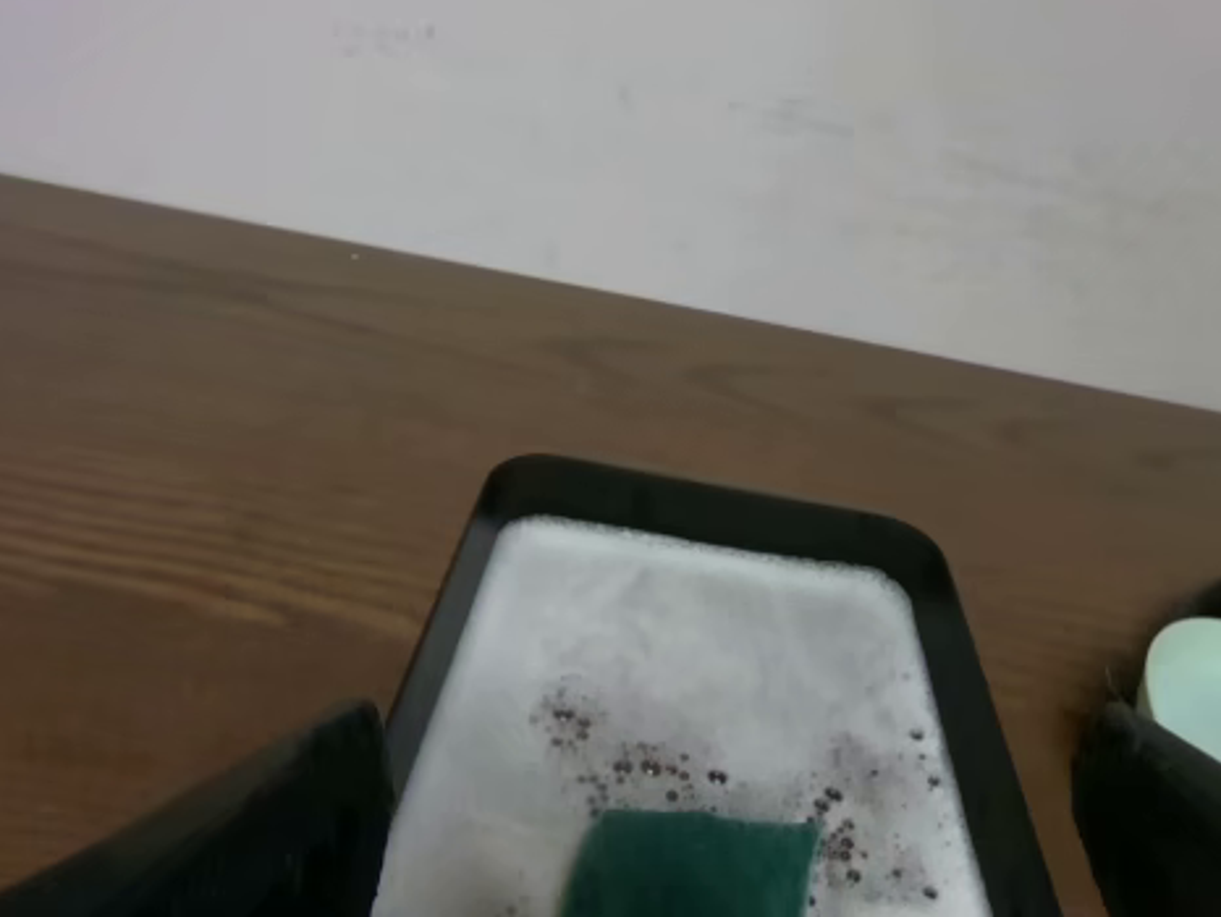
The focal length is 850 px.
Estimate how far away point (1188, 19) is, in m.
0.515
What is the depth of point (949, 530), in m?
0.442
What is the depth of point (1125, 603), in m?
0.424
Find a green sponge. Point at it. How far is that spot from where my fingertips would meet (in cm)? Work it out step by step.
Where the fingertips would meet: pixel (728, 747), depth ≈ 9.5 cm
Green sponge: pixel (666, 863), depth ≈ 22.7 cm
Forward = object depth − fingertip depth = 22.7 − 9.5 = 13.2 cm
Right of the fingertips ≈ -1.8 cm
Down from the fingertips ≈ 7.8 cm
Straight-line distance = √(forward² + right² + down²) = √(13.2² + (-1.8)² + 7.8²) = 15.4 cm
